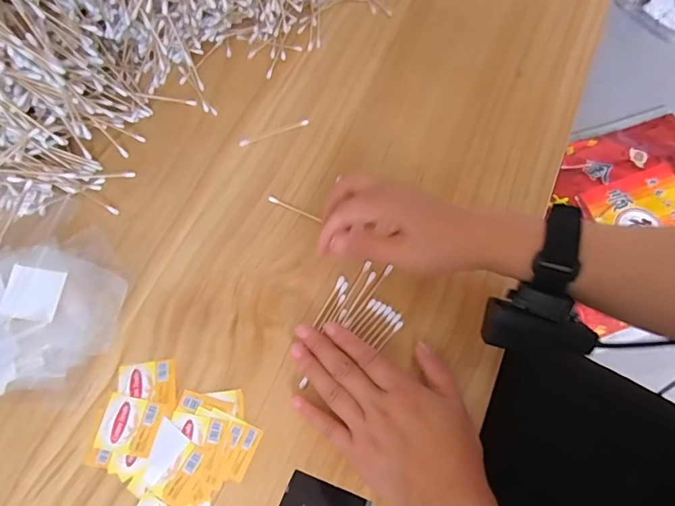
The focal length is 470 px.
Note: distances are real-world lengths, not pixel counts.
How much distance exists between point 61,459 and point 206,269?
17.3 centimetres

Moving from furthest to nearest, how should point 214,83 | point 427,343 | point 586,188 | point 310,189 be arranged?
point 586,188, point 214,83, point 310,189, point 427,343

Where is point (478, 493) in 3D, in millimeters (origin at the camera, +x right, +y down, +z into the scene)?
(91, 155, 302)

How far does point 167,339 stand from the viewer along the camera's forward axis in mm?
379

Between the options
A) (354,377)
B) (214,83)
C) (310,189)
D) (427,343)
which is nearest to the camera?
(354,377)

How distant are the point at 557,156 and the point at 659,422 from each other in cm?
24.8

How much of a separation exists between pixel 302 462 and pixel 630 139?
1.144 meters

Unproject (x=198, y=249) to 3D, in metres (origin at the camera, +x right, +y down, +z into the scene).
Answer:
(-0.121, -0.003, 0.406)

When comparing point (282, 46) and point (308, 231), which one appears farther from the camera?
point (282, 46)

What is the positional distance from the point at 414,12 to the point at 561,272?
1.204 ft

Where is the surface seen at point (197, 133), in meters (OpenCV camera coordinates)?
(-0.136, -0.116, 0.455)

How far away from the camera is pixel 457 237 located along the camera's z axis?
321mm

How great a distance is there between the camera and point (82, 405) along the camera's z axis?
35.6cm

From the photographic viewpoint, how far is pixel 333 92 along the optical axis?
47.6 centimetres

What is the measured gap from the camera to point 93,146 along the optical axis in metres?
0.435

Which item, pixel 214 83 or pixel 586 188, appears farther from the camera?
pixel 586 188

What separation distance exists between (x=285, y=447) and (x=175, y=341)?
0.122 m

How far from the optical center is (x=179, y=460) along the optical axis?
343 mm

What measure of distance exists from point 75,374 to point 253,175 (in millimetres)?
220

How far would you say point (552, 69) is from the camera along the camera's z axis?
50.6 cm

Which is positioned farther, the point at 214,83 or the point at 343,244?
the point at 214,83

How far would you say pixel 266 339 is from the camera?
38.1 centimetres

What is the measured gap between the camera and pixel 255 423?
35.7cm
